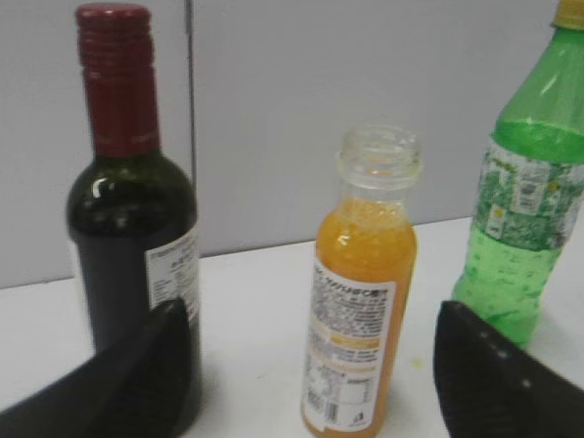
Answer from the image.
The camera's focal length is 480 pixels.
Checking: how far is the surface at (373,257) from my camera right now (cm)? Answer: Approximately 22.0 centimeters.
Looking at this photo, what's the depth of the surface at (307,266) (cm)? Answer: Approximately 42.9 centimeters.
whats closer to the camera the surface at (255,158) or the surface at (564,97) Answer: The surface at (564,97).
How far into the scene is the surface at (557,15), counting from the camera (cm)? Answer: Approximately 26.9 centimeters.
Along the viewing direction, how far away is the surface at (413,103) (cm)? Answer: Approximately 44.5 centimeters.
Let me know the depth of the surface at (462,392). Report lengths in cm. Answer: Approximately 10.1 centimeters.
